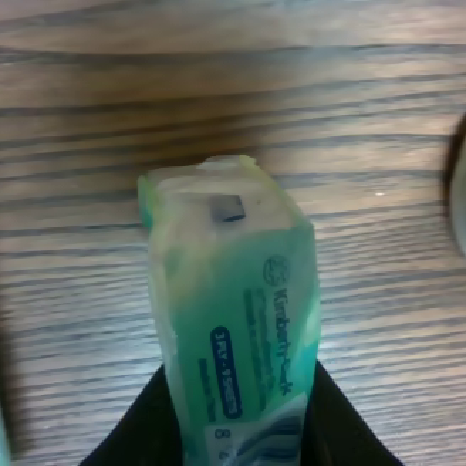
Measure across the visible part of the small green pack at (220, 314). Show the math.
Real size ≈ 2.5 cm
Opposite edges: (155, 321), (319, 304)
Size in pixels = √((319 − 155)² + (321 − 304)²) = 165 px
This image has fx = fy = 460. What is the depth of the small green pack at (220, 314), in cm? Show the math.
Distance from the camera = focal length × real size ÷ size in pixels = 460 × 2.5 ÷ 165 = 7.0 cm
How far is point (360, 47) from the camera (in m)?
0.110
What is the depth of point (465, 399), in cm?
14.8
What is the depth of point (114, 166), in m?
0.112
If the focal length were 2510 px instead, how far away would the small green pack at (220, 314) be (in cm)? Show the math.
Distance from the camera = focal length × real size ÷ size in pixels = 2510 × 2.5 ÷ 165 = 38.0 cm
